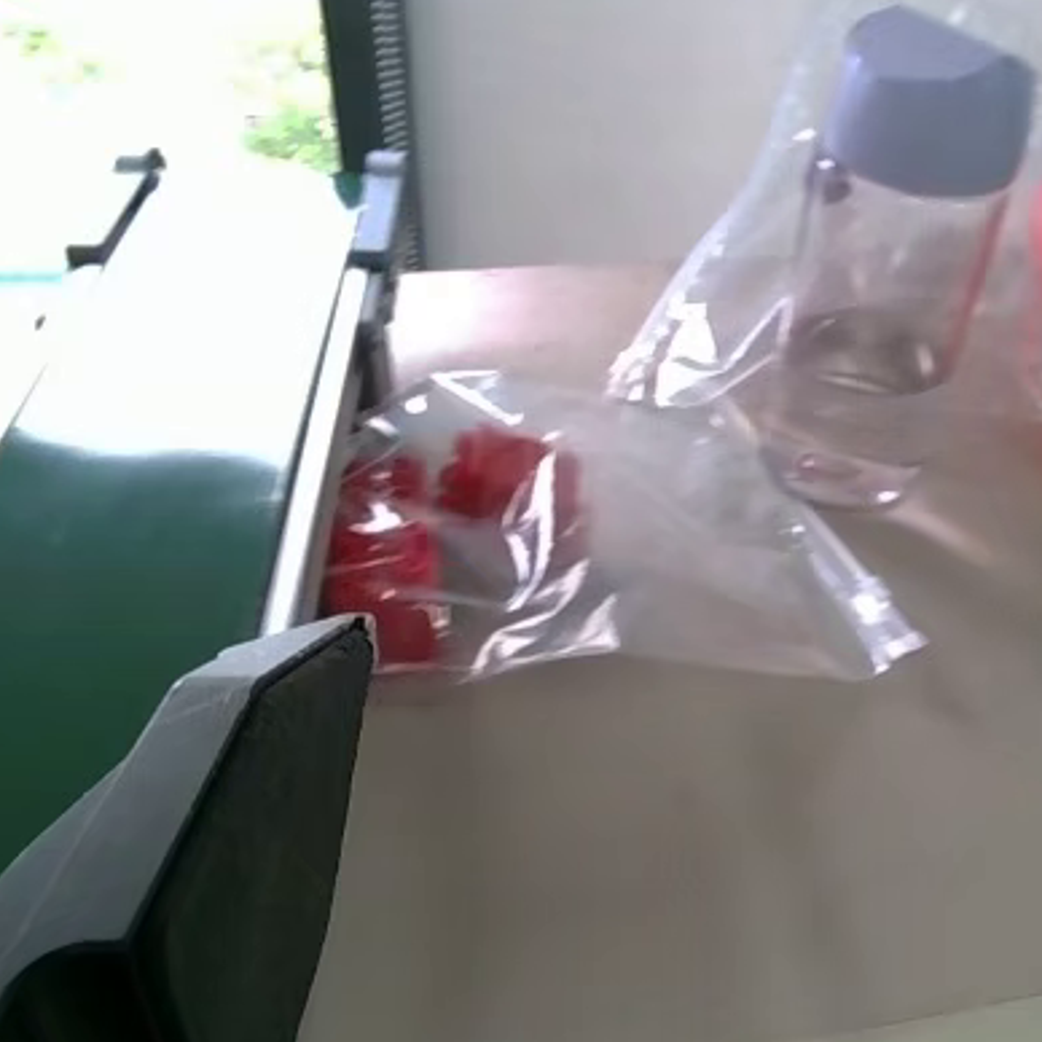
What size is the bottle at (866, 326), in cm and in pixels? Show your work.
Physical span ≈ 15.9 cm
Opposite edges: (816, 501), (954, 29)
Span in the image = √((954 - 816)² + (501 - 29)²) = 492 px
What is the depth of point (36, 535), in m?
0.246
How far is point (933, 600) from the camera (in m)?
0.358
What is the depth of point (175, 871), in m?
0.063
